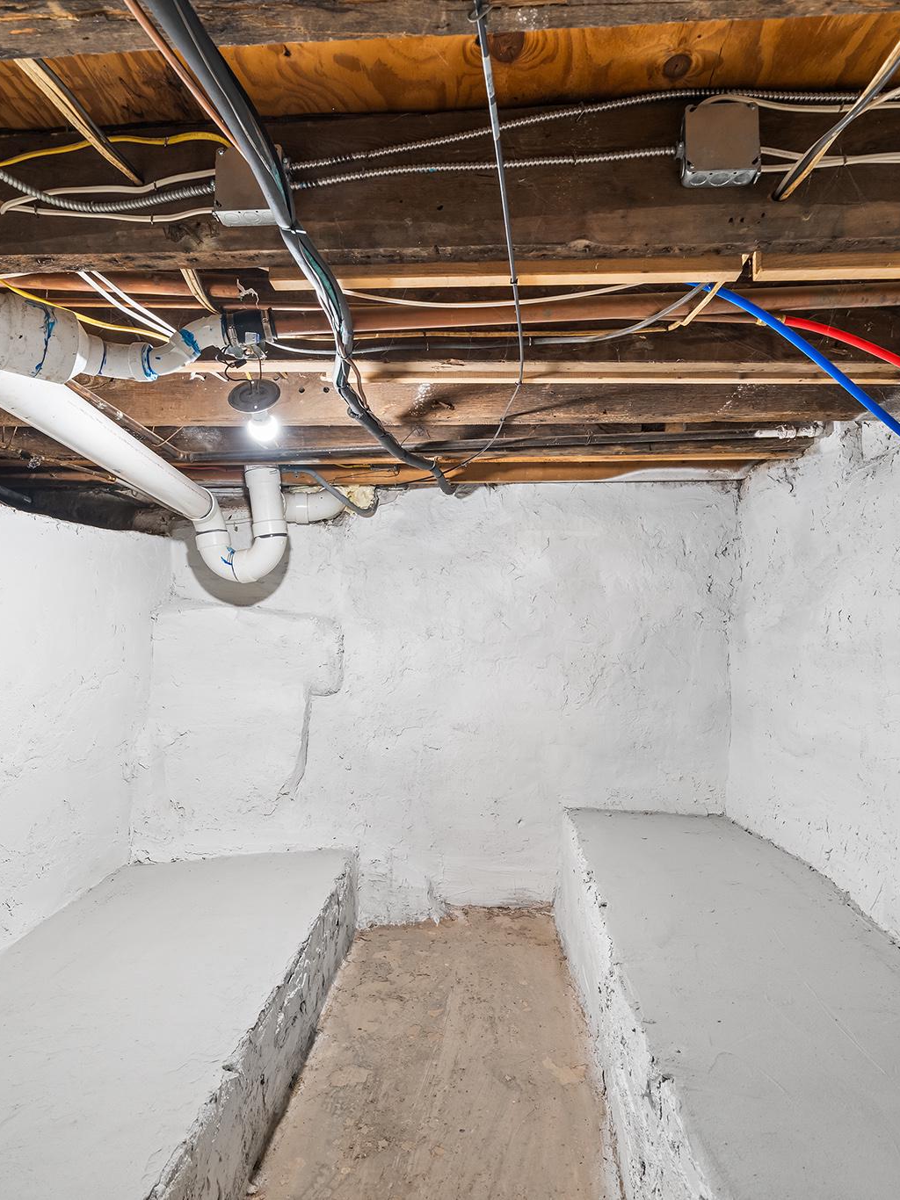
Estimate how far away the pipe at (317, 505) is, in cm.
274.0
